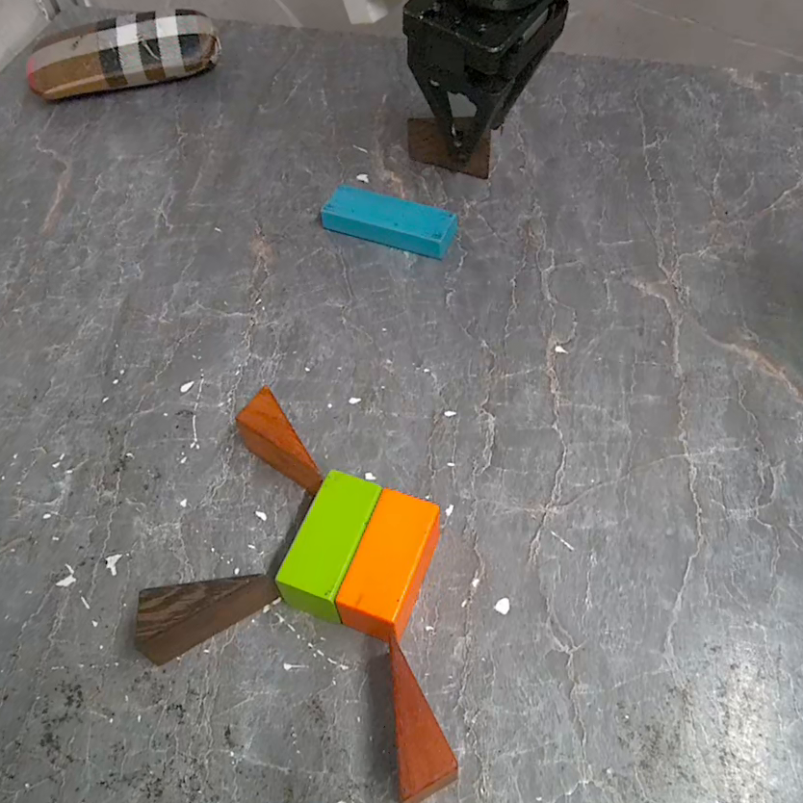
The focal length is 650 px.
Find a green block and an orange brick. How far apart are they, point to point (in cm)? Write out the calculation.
Green block: at (338, 518), depth ≈ 30.9 cm
Orange brick: at (376, 598), depth ≈ 28.7 cm
Gap across the image ≈ 3.7 cm
Depth gap = 30.9 − 28.7 = 2.2 cm
Distance = √(gap across the image² + depth gap²) = √(3.7² + 2.2²) = 4.3 cm
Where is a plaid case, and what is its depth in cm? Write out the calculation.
Position in the image: (145, 48)
Edge pixels: (27, 70), (216, 34)
Size in pixels = √((216 − 27)² + (70 − 34)²) = 192 px
Actual size ≈ 15.9 cm
Distance from the camera = focal length × actual size / size in pixels = 650 × 15.9 / 192 = 53.8 cm
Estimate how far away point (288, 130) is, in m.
0.517
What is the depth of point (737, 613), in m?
0.302
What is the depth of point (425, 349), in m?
0.394
